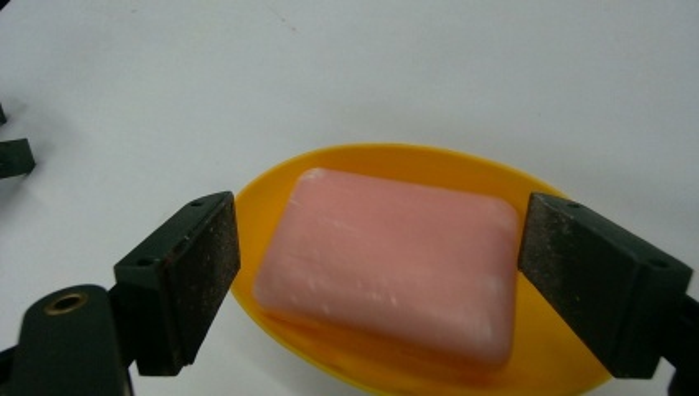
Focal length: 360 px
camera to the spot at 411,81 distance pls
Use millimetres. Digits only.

201

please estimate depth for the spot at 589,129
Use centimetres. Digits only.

16.6

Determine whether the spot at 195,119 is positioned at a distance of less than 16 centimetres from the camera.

No

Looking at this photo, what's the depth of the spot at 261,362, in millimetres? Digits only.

162

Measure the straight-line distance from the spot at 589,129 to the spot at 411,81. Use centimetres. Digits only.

9.1

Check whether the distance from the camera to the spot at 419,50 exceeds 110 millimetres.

Yes

